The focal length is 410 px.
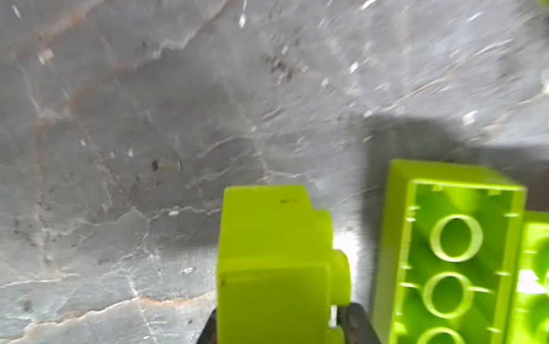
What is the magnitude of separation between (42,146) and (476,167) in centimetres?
13.6

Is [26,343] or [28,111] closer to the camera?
[28,111]

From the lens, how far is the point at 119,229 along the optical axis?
0.458 ft

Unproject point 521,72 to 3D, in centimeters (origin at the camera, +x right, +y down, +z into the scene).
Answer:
(8.0, -3.0, 12.7)

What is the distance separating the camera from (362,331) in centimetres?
8.1

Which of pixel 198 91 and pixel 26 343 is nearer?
pixel 198 91

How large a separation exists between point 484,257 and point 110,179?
116mm

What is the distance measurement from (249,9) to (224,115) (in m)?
0.032

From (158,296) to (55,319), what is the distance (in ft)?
0.113

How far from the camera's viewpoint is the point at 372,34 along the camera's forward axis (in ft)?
0.405

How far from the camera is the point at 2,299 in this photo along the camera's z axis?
0.145 metres

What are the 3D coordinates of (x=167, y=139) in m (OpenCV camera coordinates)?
(-0.034, -0.011, 0.132)

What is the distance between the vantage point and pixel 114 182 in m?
0.135

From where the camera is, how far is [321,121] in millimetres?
131

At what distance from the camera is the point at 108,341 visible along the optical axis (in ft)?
0.493

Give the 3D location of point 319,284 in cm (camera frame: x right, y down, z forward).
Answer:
(0.8, 1.7, 7.2)

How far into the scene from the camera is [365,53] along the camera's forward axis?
4.92 inches

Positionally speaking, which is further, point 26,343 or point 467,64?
point 26,343

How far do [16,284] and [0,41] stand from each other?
7.3cm

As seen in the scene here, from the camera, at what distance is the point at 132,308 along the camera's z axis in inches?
5.79
